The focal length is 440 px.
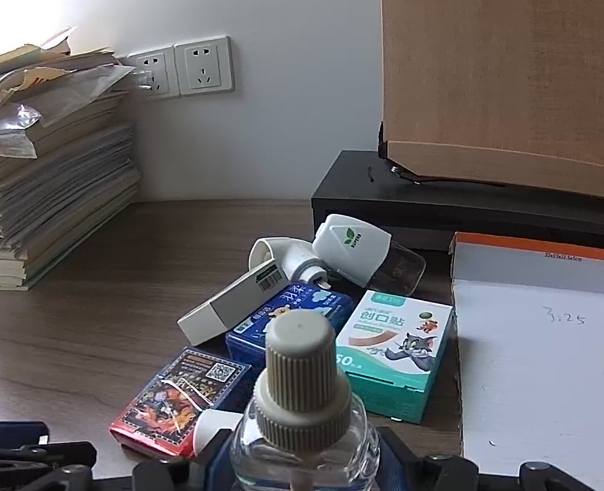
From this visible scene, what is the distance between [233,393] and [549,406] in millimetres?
218

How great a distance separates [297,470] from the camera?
0.339 ft

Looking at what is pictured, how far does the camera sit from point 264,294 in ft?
1.14

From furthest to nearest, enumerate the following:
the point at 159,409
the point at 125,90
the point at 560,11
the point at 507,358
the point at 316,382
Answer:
the point at 125,90 > the point at 560,11 > the point at 507,358 > the point at 159,409 > the point at 316,382

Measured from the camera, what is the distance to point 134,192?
2.358 feet

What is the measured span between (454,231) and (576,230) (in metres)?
0.12

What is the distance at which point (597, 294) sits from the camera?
1.245 feet

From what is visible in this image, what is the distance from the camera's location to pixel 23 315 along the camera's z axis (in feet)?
1.39

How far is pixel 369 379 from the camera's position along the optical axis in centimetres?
26.6

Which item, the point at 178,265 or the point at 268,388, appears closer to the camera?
the point at 268,388

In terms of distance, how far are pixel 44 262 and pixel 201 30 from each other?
1.280 ft

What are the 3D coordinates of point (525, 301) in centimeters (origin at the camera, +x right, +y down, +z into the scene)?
(20.6, 4.4, 37.7)

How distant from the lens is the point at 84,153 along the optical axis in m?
0.57

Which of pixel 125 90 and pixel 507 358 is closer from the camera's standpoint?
pixel 507 358

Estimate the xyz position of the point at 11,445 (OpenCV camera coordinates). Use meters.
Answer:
(-0.180, 0.113, 0.212)

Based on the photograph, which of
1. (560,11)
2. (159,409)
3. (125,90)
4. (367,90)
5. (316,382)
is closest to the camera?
(316,382)

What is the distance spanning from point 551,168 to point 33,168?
0.58 meters

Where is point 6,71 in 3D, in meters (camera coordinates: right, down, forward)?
(-0.355, -0.234, 0.437)

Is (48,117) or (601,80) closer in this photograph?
(601,80)

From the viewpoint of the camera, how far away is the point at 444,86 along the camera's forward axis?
0.44 m

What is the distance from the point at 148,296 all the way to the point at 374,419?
269mm

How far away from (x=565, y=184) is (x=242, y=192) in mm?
456

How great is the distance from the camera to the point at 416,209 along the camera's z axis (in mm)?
406
